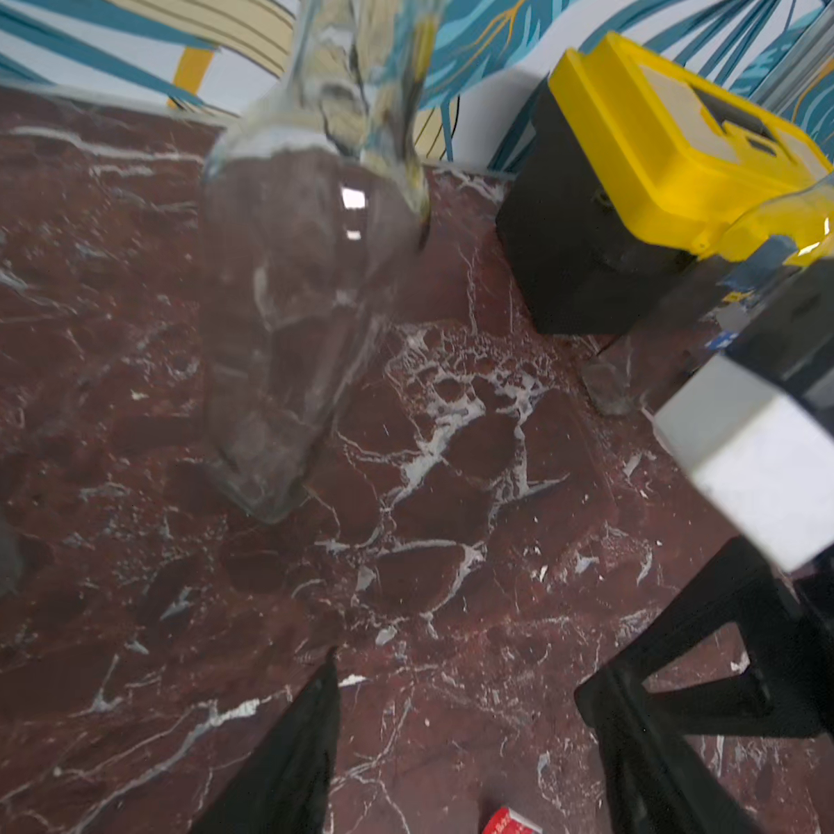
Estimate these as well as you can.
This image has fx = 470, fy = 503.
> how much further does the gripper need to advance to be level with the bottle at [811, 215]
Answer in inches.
9.7
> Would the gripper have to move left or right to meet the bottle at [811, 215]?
right
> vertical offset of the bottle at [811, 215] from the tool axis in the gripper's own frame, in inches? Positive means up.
+2.4
